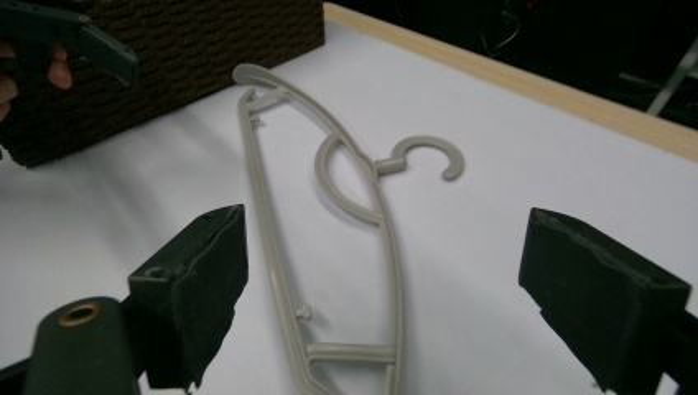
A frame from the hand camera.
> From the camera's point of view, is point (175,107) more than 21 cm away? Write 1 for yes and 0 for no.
1
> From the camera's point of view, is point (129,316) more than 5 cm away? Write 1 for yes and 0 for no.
1
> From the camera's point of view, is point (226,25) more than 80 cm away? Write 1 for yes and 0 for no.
0
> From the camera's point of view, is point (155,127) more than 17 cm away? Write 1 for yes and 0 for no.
1
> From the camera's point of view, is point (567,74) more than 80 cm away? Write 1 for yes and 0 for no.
1
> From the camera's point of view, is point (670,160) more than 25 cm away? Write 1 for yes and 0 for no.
1
